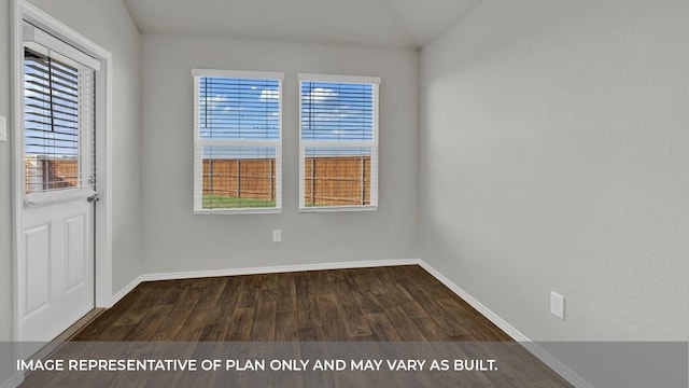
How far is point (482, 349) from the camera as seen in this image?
94.2 inches

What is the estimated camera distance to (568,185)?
208 centimetres

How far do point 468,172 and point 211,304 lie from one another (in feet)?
7.88

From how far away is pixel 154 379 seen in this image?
6.67 ft

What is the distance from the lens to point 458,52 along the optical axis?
337cm

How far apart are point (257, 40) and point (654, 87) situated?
3354 millimetres

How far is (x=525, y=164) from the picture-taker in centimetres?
246

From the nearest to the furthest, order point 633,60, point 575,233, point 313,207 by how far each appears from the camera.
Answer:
point 633,60, point 575,233, point 313,207

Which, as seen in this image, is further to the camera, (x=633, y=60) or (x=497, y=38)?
(x=497, y=38)

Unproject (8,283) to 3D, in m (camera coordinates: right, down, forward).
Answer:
(-1.69, 0.45, 1.92)

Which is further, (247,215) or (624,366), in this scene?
(247,215)

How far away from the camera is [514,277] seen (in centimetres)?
257

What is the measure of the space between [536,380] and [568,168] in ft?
3.80

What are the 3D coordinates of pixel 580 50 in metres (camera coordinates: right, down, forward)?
(1.23, -0.75, 1.99)

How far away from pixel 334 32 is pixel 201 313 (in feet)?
9.47

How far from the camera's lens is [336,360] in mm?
2244

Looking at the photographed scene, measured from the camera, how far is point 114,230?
3146 millimetres

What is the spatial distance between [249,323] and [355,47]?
9.73 ft

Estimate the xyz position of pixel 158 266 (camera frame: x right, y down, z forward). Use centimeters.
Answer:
(-186, 73, 382)

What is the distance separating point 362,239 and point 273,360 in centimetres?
215

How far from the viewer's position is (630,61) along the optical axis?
170 centimetres

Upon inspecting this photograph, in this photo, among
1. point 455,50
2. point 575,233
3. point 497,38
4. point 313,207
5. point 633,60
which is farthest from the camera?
point 313,207

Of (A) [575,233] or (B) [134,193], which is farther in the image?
(B) [134,193]
